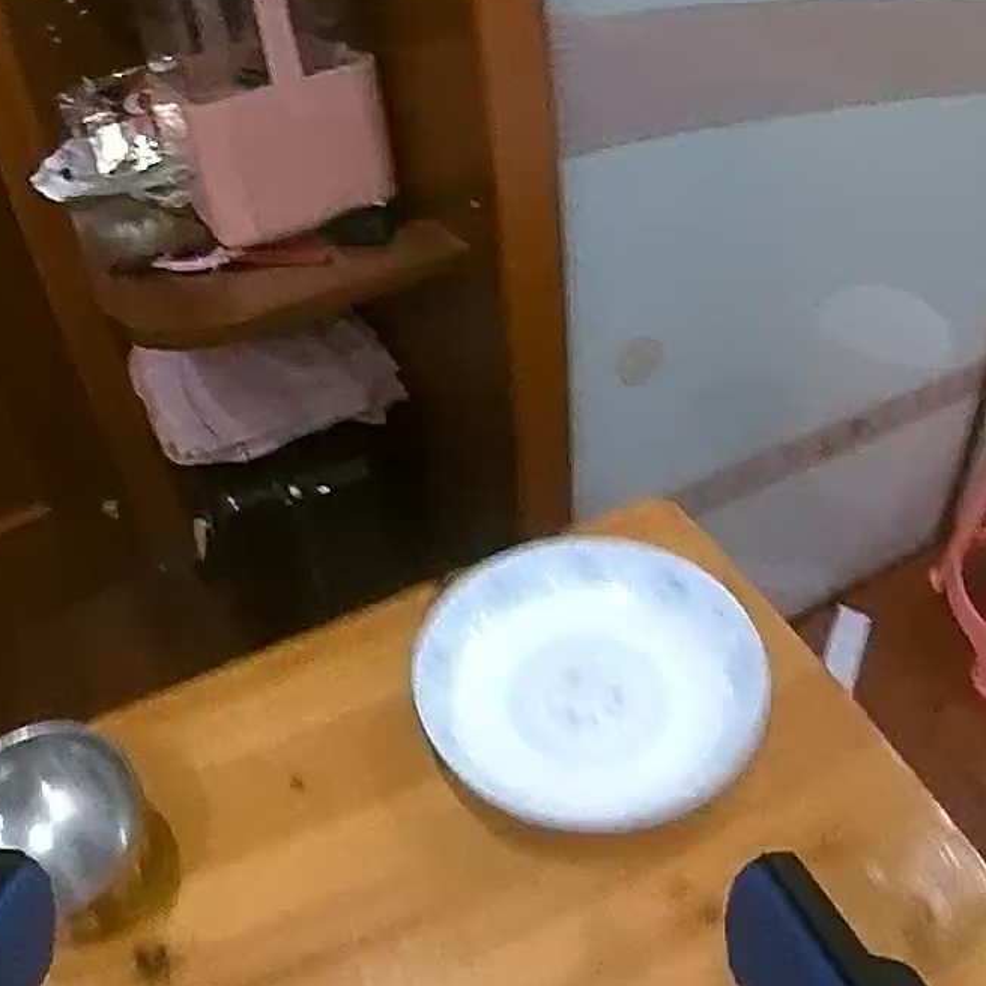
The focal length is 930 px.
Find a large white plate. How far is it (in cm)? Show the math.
Position in the image: (591, 683)
Endpoints: (412, 685), (768, 685)
Size in pixels = 768 − 412 = 356 px
Real size ≈ 18.0 cm
Distance = focal length × real size / size in pixels = 930 × 18.0 / 356 = 47.0 cm
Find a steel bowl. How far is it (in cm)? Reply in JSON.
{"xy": [56, 798], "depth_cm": 43.6}
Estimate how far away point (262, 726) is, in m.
0.50
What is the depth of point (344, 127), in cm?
73.0
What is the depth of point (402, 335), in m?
1.00
